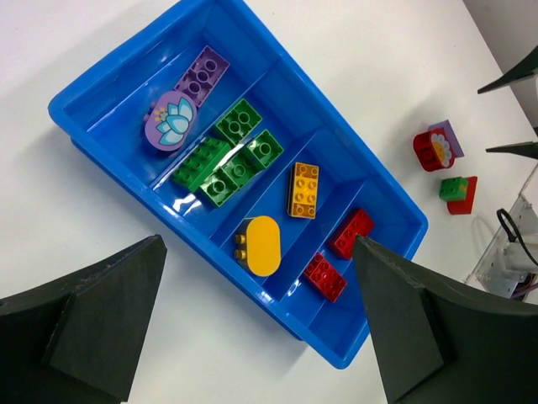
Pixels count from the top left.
Width-wise, the yellow lego at (301,195) comes in at 0.035 m.
The depth of the blue tray at (102,108) is 0.308 m.
Based on the photo, the length of the green brick at (195,168) is estimated at 0.060 m.
